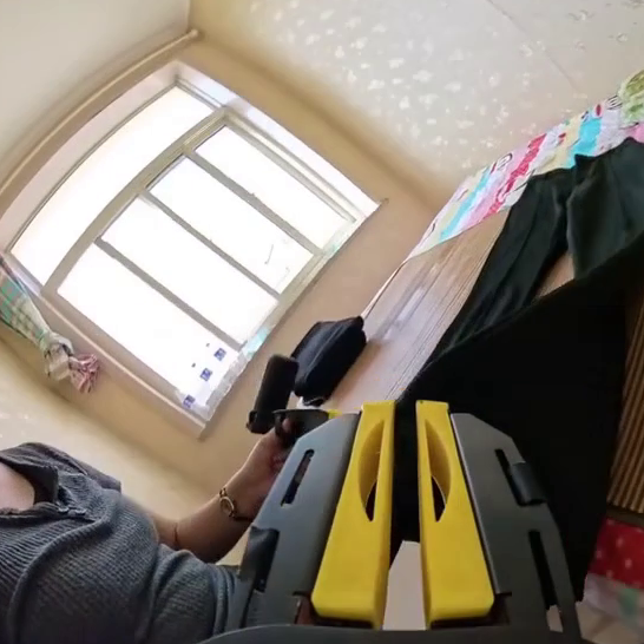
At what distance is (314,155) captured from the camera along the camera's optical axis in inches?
89.54

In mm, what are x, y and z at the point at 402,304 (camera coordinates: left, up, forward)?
(-291, 69, 1192)

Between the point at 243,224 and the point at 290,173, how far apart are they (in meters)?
0.525

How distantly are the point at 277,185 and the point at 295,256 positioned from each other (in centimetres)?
56.9

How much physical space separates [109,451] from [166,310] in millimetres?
925

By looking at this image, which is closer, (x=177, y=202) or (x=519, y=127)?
(x=519, y=127)

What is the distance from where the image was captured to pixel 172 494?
150.0 cm

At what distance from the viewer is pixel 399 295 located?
132.0cm

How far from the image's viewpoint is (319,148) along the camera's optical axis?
2.247 m

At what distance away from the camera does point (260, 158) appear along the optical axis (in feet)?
7.915

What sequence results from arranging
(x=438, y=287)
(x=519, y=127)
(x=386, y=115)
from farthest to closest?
(x=386, y=115), (x=519, y=127), (x=438, y=287)

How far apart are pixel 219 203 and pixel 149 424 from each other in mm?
1494

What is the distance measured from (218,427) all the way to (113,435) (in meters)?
0.642

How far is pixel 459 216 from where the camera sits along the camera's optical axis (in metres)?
1.420

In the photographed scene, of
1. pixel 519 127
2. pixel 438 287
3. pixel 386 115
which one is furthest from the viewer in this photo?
pixel 386 115

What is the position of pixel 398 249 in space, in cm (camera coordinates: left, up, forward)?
(-49.4, 50.3, 221.4)

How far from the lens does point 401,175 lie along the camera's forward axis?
229.3 cm

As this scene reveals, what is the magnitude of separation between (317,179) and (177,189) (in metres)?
0.990

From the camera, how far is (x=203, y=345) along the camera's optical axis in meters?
2.073

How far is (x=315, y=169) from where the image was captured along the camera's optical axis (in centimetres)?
238.4

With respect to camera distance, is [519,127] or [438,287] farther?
[519,127]

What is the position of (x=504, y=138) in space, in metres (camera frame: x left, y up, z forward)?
(-0.901, 1.065, 1.530)

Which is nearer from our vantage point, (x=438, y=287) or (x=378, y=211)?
(x=438, y=287)
